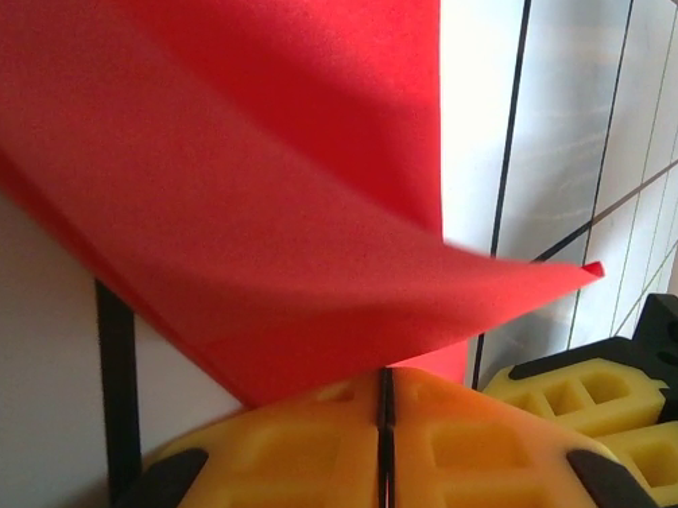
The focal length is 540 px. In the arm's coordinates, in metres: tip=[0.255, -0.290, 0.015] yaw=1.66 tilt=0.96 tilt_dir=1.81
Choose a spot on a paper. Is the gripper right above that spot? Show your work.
Paper: at (221, 140)
Spot straight below the gripper: (353, 375)
Offset right in the image ≈ -0.026 m
Offset up in the image ≈ 0.049 m
Image right, in the arm's axes = (cos(yaw), sin(yaw)) = (cos(1.66), sin(1.66)) = (-0.089, 0.996)
Image up, in the arm's axes = (-sin(yaw), cos(yaw)) = (-0.996, -0.089)
Move = offset right · image right + offset up · image up = -0.026 · (-0.089, 0.996) + 0.049 · (-0.996, -0.089) = (-0.046, -0.030) m
Target = tip + move = (0.255, -0.290) + (-0.046, -0.030) = (0.209, -0.320) m
Length of the move = √((-0.046)² + (-0.030)²) = 0.055 m
Lined up (within 0.02 m)? 0.055 ≥ 0.02, so no
